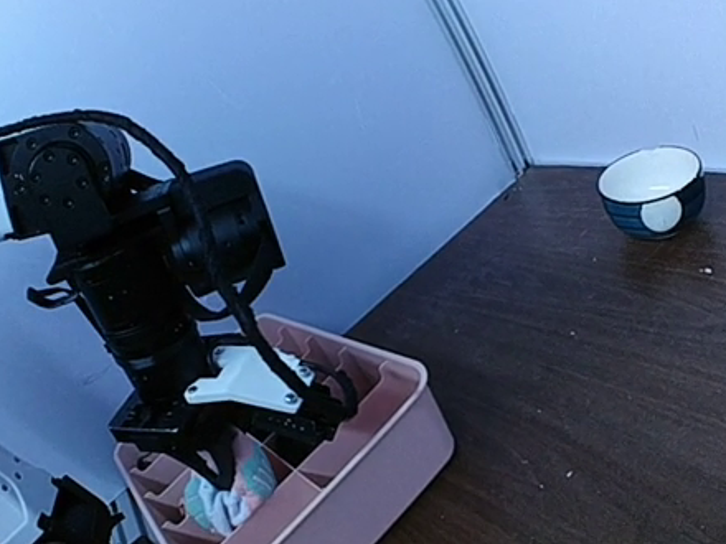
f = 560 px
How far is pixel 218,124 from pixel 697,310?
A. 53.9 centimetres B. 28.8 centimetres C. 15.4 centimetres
A
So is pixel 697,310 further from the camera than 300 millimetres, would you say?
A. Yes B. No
A
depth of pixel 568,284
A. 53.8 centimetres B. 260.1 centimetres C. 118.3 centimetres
A
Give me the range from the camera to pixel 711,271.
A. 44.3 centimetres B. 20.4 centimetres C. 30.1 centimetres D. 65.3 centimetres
A
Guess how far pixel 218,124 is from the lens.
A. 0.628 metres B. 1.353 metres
A
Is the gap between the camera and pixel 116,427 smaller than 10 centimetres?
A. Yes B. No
B
